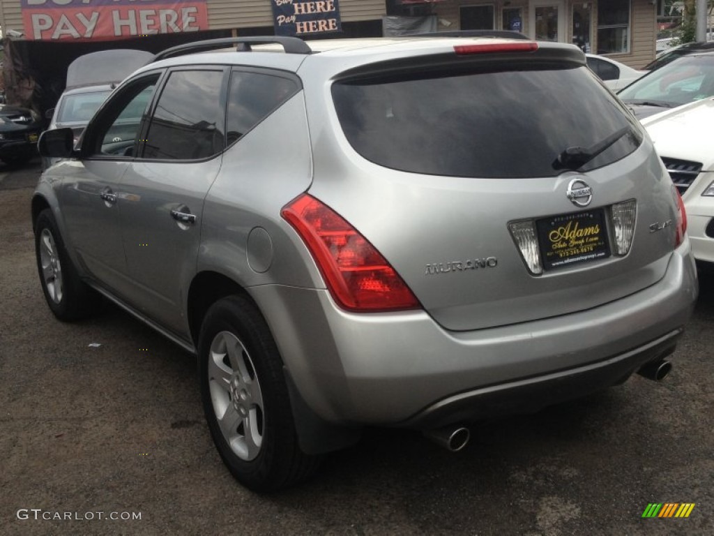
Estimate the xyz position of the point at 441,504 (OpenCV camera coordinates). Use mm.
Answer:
(316, 889, 3057)

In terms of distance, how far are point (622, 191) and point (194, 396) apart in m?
2.38

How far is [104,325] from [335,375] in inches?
127

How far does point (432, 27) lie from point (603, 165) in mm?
18159

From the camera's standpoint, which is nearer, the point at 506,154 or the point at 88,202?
the point at 506,154

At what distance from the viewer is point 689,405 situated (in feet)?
12.5

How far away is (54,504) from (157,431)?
0.67m

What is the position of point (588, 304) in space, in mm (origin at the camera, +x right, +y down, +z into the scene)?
(814, 129, 2867)

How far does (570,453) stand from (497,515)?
584 millimetres

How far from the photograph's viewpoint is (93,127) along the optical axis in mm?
4703

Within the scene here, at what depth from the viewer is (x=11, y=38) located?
59.8 ft

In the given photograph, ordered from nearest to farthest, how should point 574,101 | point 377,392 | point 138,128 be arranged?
point 377,392 → point 574,101 → point 138,128

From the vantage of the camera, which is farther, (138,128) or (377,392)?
(138,128)

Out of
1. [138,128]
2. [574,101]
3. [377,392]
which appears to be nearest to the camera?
[377,392]

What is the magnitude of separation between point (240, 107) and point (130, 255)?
1161 mm

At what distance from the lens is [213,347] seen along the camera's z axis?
3291 millimetres

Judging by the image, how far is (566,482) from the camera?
3166 mm

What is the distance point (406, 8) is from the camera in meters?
20.4

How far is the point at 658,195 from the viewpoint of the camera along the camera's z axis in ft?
10.3

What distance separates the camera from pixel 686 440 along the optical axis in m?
3.45

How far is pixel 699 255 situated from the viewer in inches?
184

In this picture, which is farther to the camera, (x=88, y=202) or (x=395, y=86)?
(x=88, y=202)

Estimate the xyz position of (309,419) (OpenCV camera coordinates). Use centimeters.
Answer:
(-17, 52, 283)
